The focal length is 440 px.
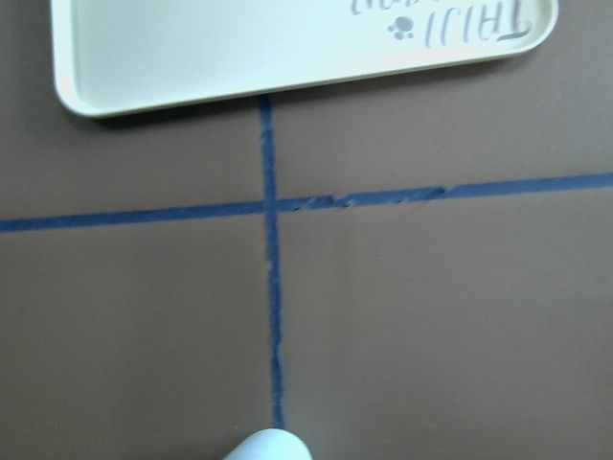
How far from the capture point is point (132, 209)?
1.127 feet

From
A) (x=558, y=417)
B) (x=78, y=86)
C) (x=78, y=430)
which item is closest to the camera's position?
(x=558, y=417)

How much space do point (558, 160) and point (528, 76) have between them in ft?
0.220

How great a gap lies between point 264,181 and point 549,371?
246 mm

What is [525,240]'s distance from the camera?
320mm

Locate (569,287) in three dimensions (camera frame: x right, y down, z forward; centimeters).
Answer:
(18.6, 4.2, 31.5)

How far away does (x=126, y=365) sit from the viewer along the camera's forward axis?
33.3 centimetres

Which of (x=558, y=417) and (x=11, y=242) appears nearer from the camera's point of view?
(x=558, y=417)

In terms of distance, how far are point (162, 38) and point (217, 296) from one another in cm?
20.9

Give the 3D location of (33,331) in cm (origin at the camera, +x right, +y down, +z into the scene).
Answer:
(-21.2, 7.9, 34.1)

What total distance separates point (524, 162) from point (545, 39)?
9.6 cm

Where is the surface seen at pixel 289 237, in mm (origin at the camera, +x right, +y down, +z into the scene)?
(-13, 7, 333)

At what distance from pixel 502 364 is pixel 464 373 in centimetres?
2.8

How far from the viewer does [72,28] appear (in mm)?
359

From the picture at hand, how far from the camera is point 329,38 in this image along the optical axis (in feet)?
1.124

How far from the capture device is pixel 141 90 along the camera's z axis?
349mm

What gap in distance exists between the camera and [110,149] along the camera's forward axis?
13.75 inches

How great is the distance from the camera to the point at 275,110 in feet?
1.124

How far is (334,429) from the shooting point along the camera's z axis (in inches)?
12.53

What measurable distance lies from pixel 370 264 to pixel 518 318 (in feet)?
0.366

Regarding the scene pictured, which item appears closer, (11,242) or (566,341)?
(566,341)

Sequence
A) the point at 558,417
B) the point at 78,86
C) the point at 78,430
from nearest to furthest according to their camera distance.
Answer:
the point at 558,417 < the point at 78,430 < the point at 78,86
